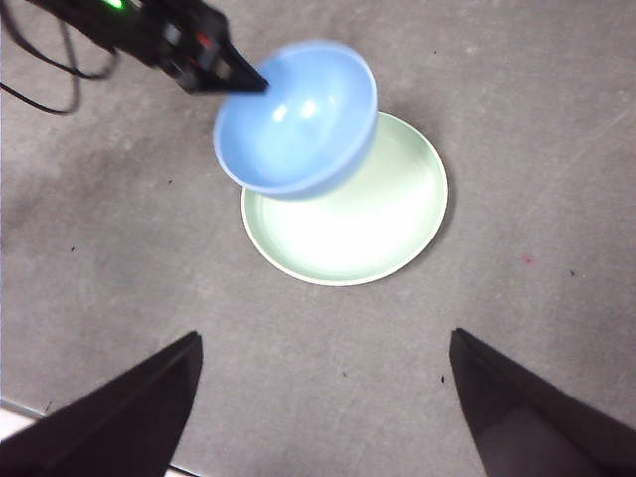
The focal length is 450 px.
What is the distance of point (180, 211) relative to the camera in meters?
0.477

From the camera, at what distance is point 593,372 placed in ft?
1.173

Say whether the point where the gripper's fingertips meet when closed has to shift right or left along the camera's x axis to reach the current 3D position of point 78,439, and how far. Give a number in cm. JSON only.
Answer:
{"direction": "left", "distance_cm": 4.1}

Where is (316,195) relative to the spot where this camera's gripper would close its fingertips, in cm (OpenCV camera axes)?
(-0.9, -6.4, 24.6)

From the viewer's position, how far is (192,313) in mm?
424

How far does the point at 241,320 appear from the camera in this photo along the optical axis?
1.358 ft

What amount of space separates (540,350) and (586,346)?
0.122 ft

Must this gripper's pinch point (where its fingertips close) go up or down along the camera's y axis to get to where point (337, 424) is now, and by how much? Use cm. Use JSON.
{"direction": "down", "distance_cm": 12.3}

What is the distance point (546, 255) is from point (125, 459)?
39.9cm

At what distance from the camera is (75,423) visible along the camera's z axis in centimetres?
7.8

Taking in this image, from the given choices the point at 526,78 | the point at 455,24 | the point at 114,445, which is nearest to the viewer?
the point at 114,445

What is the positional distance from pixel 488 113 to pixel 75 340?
47.7cm

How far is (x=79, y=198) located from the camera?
501mm

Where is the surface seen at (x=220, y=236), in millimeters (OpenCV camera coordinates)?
(-108, -1, 457)

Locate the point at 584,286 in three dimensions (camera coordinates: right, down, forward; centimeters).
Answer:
(22.3, 4.3, 38.9)

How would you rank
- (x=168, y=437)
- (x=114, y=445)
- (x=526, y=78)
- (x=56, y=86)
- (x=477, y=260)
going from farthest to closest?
(x=56, y=86) > (x=526, y=78) > (x=477, y=260) > (x=168, y=437) > (x=114, y=445)

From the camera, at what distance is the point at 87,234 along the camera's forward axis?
47.8 centimetres

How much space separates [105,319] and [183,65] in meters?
0.250

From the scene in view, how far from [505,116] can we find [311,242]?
0.819 ft

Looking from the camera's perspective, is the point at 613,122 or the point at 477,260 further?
the point at 613,122

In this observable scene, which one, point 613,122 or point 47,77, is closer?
point 613,122

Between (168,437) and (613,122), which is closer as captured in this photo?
(168,437)

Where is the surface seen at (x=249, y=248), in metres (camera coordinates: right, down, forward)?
(-0.076, 0.012, 0.447)

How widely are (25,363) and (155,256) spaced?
0.152 m

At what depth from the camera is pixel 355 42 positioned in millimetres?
560

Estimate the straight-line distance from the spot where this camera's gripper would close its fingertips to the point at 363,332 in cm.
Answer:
27.9

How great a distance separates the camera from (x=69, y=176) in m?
0.517
